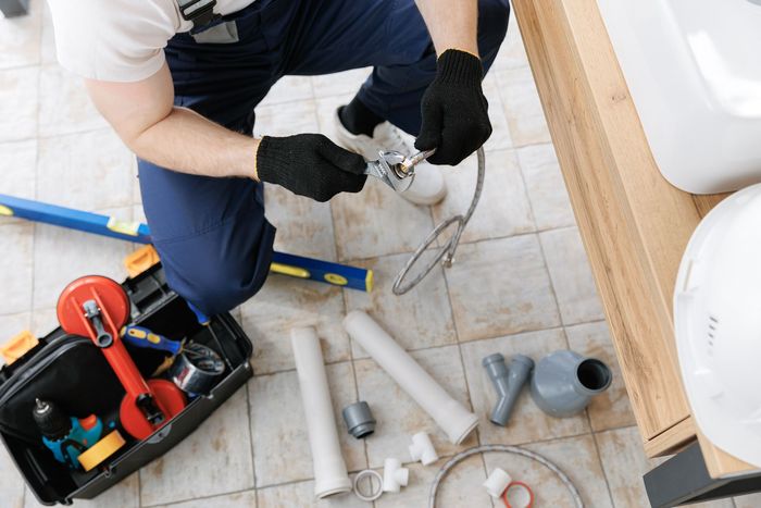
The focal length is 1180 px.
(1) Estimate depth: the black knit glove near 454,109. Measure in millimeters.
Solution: Roughly 1858 millimeters
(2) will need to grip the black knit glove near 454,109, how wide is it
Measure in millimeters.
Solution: Roughly 108 millimeters
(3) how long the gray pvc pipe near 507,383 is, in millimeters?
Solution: Roughly 137 millimeters
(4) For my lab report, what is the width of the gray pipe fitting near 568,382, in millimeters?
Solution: Roughly 117 millimeters
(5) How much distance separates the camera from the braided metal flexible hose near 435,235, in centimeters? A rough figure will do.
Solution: Roughly 225 centimeters
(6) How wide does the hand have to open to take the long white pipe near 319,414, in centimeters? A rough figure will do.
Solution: Roughly 5 centimeters
